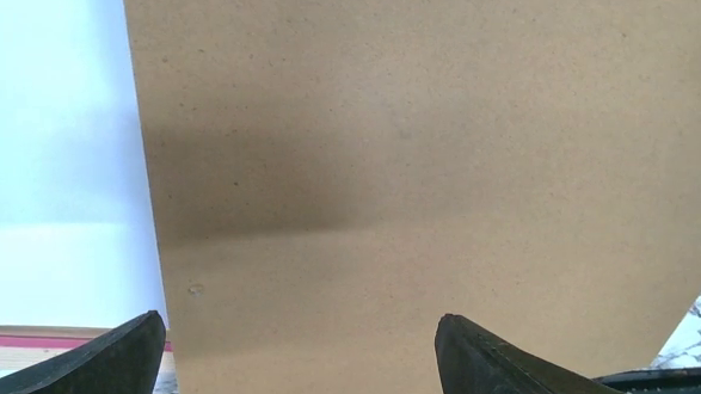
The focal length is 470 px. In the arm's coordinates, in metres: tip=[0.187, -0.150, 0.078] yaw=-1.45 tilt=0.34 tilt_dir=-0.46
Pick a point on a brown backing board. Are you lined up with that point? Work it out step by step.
Brown backing board: at (383, 153)
Spot straight below the gripper: (283, 249)
Error right in the picture: about 0.040 m
Error up in the picture: about 0.036 m
Picture right, in the arm's axes = (cos(yaw), sin(yaw)) = (cos(-1.45), sin(-1.45)) = (0.121, -0.993)
Picture up, in the arm's axes = (-sin(yaw), cos(yaw)) = (0.993, 0.121)
Move = error right * picture right + error up * picture up = 0.040 * (0.121, -0.993) + 0.036 * (0.993, 0.121) = (0.041, -0.035) m
Target = tip + move = (0.187, -0.150) + (0.041, -0.035) = (0.228, -0.185) m
Distance to move = sqrt(0.041^2 + (-0.035)^2) = 0.054 m
Lined up (within 0.02 m)? 0.054 >= 0.02, so no
